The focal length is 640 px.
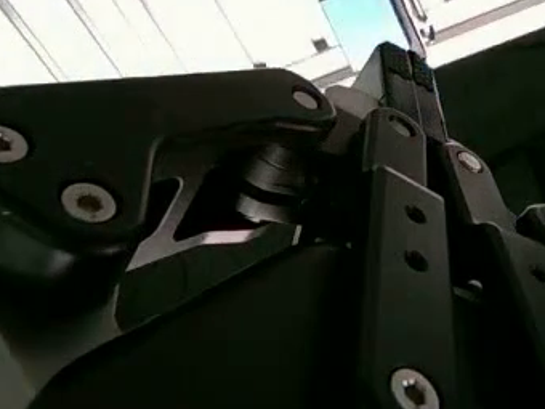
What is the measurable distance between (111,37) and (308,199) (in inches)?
12.01

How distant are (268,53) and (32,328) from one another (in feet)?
1.046

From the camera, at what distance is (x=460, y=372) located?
2.89 inches

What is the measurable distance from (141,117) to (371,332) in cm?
4.4

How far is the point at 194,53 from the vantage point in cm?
38.2

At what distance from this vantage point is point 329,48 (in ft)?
1.201

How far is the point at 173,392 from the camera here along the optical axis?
2.61 inches

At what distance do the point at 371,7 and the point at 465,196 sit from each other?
92 mm

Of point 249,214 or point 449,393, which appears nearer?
point 449,393

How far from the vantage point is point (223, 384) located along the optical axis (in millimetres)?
69

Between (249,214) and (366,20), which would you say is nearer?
(249,214)

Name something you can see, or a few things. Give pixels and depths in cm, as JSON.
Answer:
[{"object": "disk", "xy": [364, 21], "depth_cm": 18.7}]

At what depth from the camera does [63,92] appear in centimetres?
8.7

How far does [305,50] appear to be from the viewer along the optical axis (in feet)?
1.212

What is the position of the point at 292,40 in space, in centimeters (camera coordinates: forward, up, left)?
(36.7, 9.6, -1.2)

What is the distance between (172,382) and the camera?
67mm

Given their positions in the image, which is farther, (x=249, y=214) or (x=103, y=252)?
(x=249, y=214)

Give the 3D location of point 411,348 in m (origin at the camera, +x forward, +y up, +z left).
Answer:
(0.070, -0.016, -0.015)
